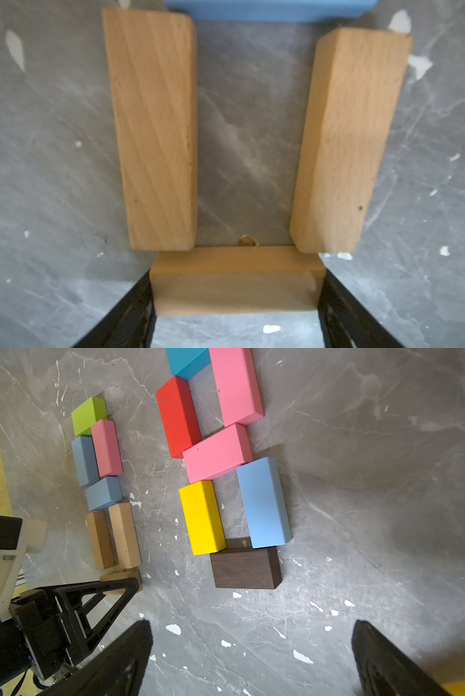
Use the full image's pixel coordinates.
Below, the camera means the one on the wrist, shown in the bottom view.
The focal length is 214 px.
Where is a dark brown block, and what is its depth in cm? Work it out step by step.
Location: (245, 567)
Edge pixels: (245, 547), (246, 588)
Apparent size = sqrt((246 - 245)**2 + (588 - 547)**2) = 41 px
Actual size ~ 3.1 cm
Distance = focal length * actual size / apparent size = 214 * 3.1 / 41 = 16.2 cm
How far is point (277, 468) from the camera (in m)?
0.158
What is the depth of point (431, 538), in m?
0.122
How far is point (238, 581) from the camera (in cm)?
17.7
